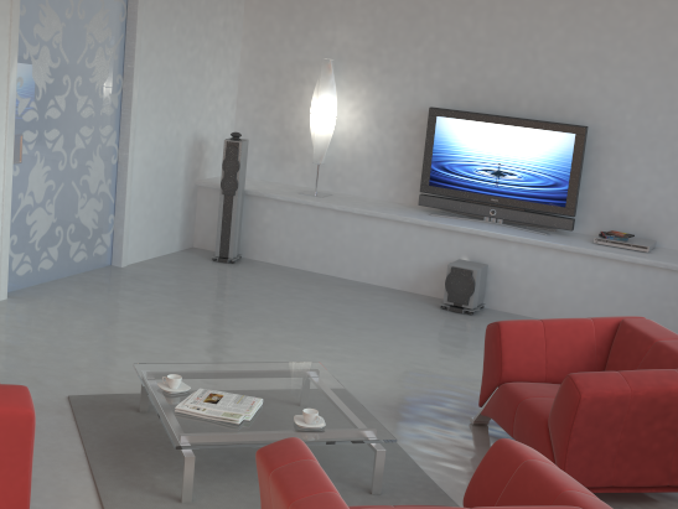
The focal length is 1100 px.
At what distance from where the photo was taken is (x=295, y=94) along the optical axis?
34.1 ft

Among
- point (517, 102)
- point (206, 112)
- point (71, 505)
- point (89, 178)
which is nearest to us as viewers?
point (71, 505)

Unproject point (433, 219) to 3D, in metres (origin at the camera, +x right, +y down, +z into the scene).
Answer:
(0.80, -0.30, 9.41)

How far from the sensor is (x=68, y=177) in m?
8.64

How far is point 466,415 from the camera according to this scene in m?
6.69

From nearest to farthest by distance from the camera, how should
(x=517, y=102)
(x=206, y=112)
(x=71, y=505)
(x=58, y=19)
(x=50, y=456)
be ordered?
(x=71, y=505) < (x=50, y=456) < (x=58, y=19) < (x=517, y=102) < (x=206, y=112)

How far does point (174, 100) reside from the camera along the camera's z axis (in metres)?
9.66

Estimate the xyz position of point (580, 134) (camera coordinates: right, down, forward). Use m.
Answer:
(1.96, -0.98, 9.09)

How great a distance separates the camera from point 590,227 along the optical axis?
9.42 meters

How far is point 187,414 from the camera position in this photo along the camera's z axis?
5404mm

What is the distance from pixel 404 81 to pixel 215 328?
3.27 metres

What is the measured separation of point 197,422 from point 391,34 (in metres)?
5.50

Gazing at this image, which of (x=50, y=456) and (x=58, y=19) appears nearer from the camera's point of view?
(x=50, y=456)

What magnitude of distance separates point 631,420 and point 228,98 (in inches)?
240

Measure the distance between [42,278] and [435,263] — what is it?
3.27 metres

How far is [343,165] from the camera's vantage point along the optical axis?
33.7 ft

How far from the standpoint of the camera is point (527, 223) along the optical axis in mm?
9395

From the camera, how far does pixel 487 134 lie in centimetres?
942

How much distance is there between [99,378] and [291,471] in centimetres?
298

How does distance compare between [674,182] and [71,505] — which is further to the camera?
[674,182]

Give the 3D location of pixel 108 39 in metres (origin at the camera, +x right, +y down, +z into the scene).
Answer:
(-1.87, -1.75, 8.78)

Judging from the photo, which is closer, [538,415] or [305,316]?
[538,415]

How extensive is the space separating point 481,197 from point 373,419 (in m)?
4.24
